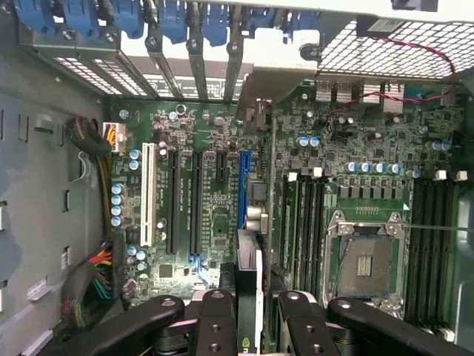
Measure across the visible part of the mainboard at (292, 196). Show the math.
Physical size ≈ 30.7 cm
Edge pixels: (112, 188), (453, 205)
Size in pixels = √((453 − 112)² + (205 − 188)²) = 341 px
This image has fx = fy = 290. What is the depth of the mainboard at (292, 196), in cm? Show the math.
Depth = focal length × physical size ÷ size in pixels = 290 × 30.7 ÷ 341 = 26.1 cm
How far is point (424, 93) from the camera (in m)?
0.257
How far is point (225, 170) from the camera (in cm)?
24.9
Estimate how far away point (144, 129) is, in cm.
25.0
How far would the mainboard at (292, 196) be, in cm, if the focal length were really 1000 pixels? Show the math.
Depth = focal length × physical size ÷ size in pixels = 1000 × 30.7 ÷ 341 = 90.0 cm
